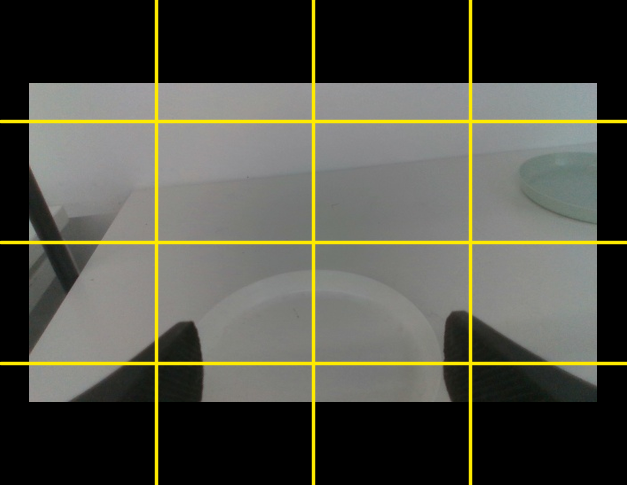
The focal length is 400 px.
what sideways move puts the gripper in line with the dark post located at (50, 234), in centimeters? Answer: 26 cm left
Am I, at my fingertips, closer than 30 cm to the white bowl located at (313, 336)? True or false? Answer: True
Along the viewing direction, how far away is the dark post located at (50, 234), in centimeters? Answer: 40 cm
